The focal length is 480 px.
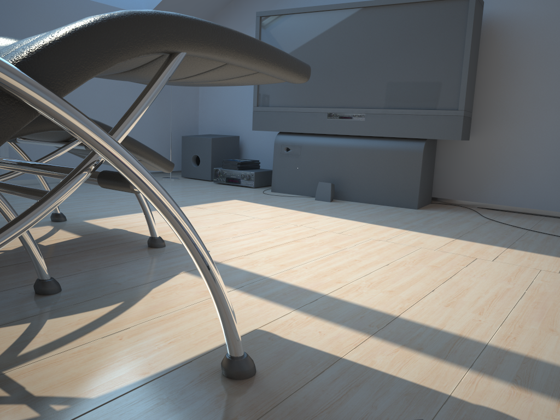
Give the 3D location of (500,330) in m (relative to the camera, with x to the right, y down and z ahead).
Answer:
(0.60, 0.33, 1.33)

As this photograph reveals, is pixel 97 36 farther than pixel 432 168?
No

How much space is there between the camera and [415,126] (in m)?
3.39

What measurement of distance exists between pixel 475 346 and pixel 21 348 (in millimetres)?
1090

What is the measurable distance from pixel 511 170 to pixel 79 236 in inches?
114

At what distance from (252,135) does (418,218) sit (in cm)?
222

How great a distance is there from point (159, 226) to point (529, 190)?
2.55 metres

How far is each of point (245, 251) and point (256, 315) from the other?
0.71 m

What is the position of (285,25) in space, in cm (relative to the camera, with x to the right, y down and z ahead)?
(5, -146, 383)

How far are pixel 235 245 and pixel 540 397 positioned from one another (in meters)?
1.39

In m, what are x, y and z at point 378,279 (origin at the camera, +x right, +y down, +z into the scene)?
(0.36, 0.25, 1.75)

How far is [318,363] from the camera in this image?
110cm

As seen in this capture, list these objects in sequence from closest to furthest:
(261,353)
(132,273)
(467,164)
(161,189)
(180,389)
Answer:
(161,189), (180,389), (261,353), (132,273), (467,164)

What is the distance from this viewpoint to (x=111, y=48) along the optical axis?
2.37 ft

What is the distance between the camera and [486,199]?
3.58m

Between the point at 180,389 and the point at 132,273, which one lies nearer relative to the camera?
the point at 180,389

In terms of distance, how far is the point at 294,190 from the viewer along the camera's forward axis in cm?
390

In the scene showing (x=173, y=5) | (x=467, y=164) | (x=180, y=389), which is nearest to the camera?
(x=180, y=389)

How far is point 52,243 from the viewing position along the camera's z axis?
2045mm

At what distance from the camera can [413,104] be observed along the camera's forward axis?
3.39 meters

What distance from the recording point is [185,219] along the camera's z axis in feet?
2.74

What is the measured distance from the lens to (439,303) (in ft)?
5.00

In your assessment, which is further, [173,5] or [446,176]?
[173,5]
